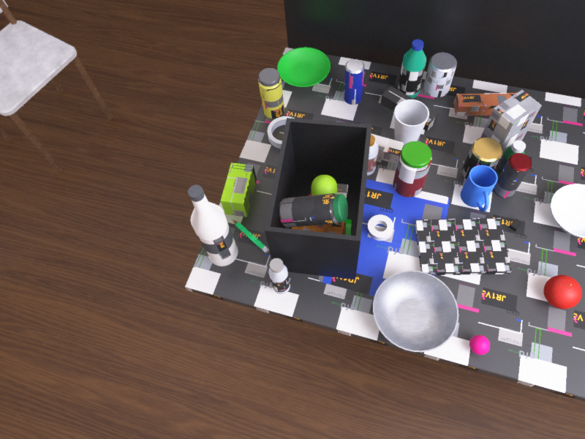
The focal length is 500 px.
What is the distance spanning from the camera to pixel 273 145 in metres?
1.41

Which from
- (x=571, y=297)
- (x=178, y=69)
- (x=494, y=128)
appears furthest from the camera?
(x=178, y=69)

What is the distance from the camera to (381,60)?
1585mm

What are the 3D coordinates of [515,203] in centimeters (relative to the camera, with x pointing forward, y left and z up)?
(127.7, -57.2, 4.0)

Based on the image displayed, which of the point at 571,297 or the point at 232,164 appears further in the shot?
the point at 232,164

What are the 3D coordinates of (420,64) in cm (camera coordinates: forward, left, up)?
(134.7, -34.8, 42.1)

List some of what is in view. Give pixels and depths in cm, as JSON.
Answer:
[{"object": "box", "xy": [511, 119], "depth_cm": 119.4}, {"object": "bowl", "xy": [415, 311], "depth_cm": 115.8}, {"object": "can", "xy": [439, 74], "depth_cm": 137.2}]

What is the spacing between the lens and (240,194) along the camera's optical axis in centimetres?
126.0

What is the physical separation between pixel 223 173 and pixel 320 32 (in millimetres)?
1028

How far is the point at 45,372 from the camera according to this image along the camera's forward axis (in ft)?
6.63

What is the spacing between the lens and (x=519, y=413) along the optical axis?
184.0cm

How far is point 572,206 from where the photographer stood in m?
1.26

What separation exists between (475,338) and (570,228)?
0.40 metres

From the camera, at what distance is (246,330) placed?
2.05 metres

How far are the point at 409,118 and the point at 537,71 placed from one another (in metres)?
0.43

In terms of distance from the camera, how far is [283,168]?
1.14 m

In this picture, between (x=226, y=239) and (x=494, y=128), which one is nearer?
(x=226, y=239)

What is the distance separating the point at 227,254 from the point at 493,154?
69.4cm
